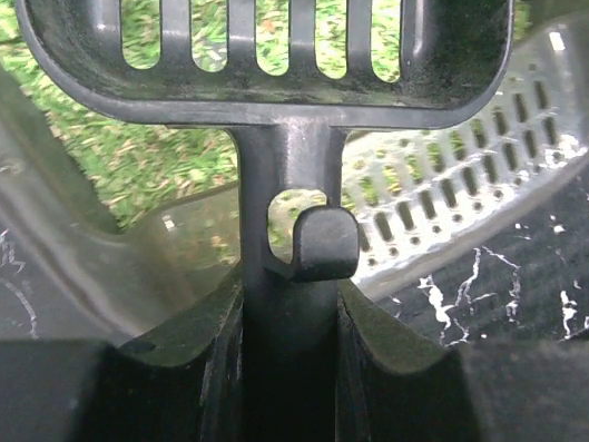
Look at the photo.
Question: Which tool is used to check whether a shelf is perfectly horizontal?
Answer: a spirit level

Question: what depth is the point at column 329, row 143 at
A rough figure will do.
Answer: 0.09 metres

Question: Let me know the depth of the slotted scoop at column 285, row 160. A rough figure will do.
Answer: 0.09 metres

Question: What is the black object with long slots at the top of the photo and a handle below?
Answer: a slotted scoop

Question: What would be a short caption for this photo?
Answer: Gripper holding a black scoop

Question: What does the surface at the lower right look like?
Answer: black marble with white veins

